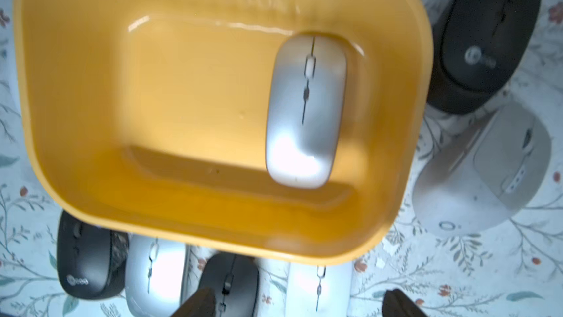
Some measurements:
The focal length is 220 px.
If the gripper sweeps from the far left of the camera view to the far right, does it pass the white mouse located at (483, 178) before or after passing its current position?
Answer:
After
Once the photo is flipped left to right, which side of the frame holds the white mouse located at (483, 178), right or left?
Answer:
Left
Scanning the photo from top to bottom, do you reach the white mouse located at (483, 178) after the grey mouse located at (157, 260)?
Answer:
No
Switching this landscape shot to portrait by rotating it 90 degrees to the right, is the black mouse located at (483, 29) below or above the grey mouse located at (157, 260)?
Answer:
Below
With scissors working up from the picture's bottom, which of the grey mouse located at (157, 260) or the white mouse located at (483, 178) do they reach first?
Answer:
The grey mouse
